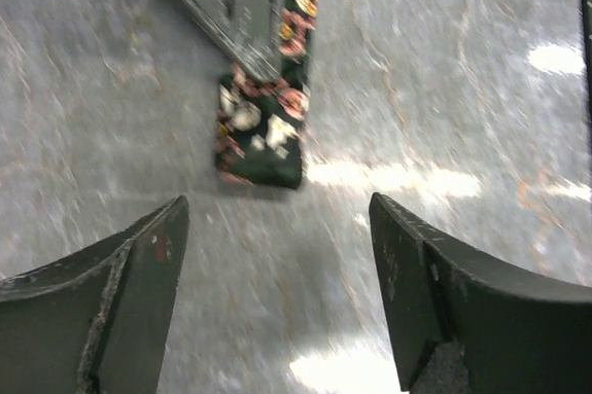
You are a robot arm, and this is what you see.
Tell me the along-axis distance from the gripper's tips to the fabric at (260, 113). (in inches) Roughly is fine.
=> 2 inches
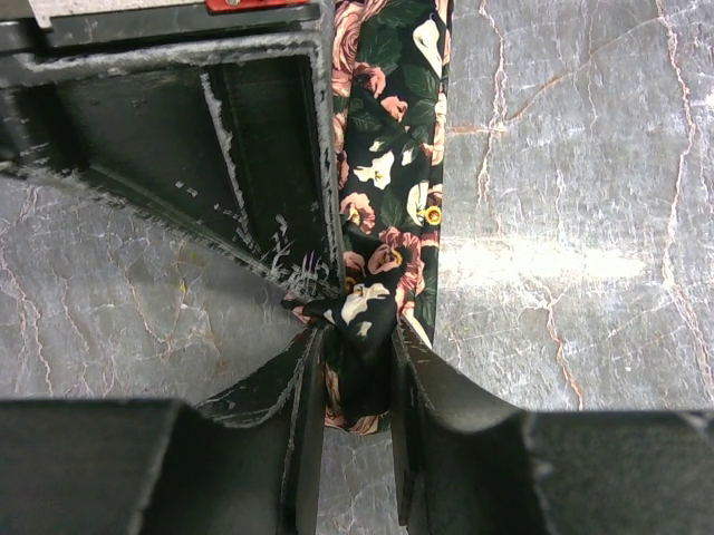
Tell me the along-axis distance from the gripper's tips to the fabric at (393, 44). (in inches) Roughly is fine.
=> 3 inches
